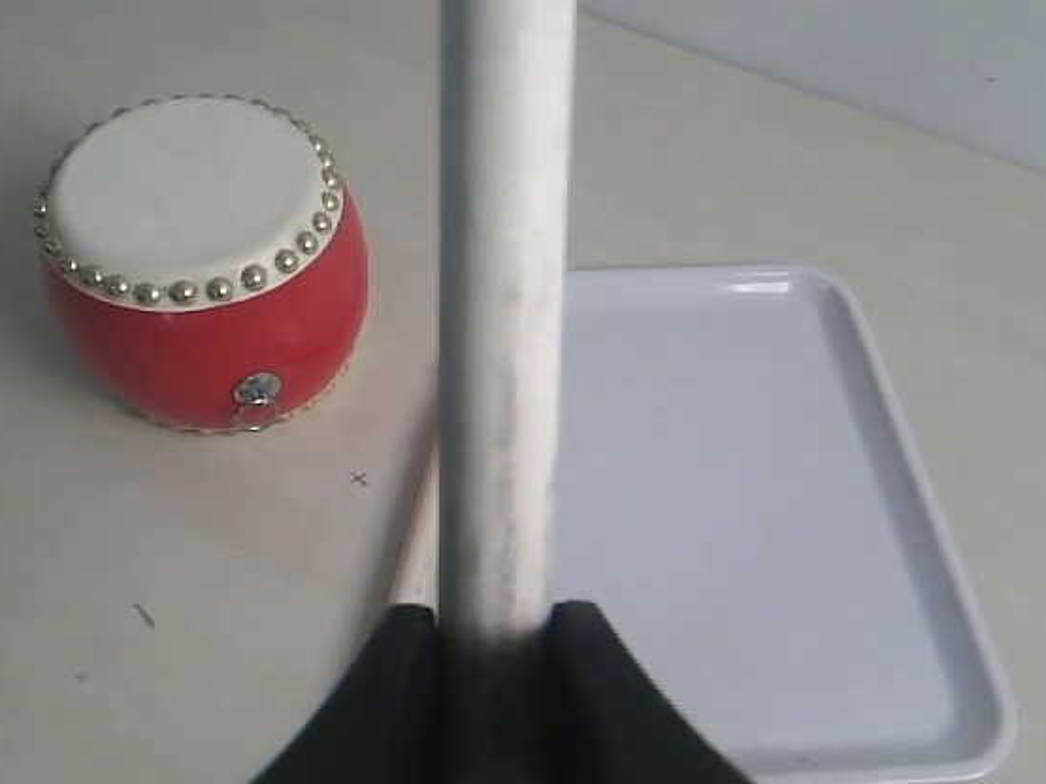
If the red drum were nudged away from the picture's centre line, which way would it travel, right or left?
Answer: left
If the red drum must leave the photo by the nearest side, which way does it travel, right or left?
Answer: left
